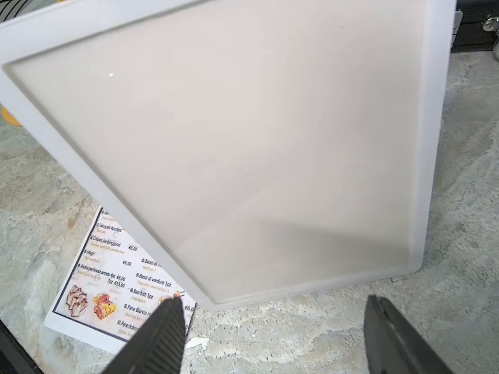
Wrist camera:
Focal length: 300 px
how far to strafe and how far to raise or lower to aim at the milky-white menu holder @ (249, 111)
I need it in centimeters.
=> 0.8 left, 4.4 up
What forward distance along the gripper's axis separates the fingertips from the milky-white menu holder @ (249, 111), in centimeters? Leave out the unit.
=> 5.2
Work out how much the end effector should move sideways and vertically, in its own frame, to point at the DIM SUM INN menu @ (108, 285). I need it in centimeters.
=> 14.3 left, 14.0 down
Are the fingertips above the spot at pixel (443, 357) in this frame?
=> yes
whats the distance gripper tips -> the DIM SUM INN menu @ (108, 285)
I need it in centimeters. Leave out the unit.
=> 23.6
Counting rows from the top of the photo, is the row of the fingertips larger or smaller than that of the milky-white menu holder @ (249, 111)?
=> larger
